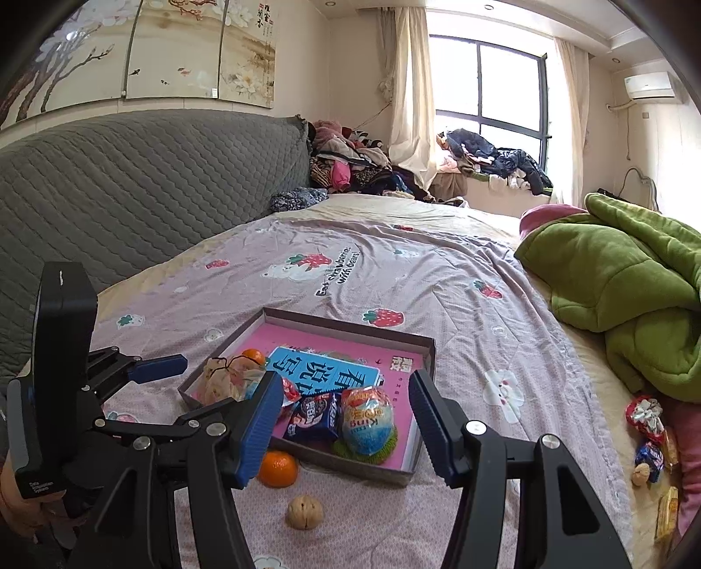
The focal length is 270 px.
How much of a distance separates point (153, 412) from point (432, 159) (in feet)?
8.70

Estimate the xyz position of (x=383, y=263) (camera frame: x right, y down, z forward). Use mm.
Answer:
(91, -109, 679)

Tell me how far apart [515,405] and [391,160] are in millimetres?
2313

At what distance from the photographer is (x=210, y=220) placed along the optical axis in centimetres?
97.6

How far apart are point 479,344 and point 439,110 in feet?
11.11

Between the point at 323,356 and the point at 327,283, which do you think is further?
the point at 327,283

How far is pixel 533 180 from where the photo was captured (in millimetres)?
2052

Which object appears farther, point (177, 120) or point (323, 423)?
point (177, 120)

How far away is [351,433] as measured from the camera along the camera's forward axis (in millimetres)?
238

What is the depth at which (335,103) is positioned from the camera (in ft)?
7.34

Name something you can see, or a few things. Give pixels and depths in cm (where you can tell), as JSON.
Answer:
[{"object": "blue biscuit packet", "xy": [313, 416], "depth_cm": 26.7}, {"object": "walnut", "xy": [305, 512], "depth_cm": 18.0}, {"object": "green blanket", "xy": [622, 280]}, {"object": "shallow brown box", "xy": [421, 339], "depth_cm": 39.9}, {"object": "grey quilted headboard", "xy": [132, 184], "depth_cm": 59.4}]

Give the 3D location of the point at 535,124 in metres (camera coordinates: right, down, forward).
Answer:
(2.323, -2.261, 2.129)

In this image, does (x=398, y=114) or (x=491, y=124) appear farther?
(x=491, y=124)

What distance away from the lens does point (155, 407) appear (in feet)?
0.95

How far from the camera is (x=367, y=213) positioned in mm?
1223

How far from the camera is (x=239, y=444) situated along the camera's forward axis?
2.72 inches

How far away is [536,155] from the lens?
2339 millimetres

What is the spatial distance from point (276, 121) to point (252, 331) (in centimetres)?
160.3
